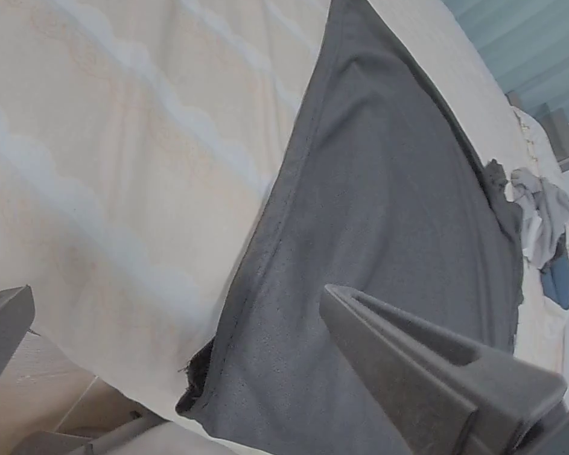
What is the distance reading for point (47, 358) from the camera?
0.379 meters

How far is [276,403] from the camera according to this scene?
0.169 meters

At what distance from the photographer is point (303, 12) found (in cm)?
25.3

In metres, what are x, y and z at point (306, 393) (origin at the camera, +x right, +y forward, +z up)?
(0.017, 0.181, -0.094)

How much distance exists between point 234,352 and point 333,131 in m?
0.161

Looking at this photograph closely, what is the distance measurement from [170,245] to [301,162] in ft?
0.334

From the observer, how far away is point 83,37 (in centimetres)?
10.8

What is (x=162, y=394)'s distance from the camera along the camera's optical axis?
0.470 feet

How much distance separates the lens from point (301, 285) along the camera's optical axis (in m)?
0.182

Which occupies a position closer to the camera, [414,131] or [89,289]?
[89,289]

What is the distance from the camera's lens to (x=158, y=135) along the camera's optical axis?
13.4cm

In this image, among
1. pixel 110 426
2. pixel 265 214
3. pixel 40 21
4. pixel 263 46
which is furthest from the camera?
pixel 110 426

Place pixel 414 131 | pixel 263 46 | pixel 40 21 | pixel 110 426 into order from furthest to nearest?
pixel 110 426 > pixel 414 131 > pixel 263 46 > pixel 40 21

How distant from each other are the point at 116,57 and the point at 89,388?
1.716 feet

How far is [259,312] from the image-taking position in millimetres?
162

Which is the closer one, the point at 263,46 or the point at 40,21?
the point at 40,21

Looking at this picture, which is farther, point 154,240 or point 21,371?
point 21,371

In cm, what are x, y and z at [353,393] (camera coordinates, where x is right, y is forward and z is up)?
(4.9, 20.7, -10.7)

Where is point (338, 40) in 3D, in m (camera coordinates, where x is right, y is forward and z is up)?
(0.062, 0.273, 0.172)

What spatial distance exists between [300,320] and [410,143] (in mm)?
227

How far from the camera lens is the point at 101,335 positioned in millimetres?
118

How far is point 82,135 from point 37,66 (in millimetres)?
40

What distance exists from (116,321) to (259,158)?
0.113 metres
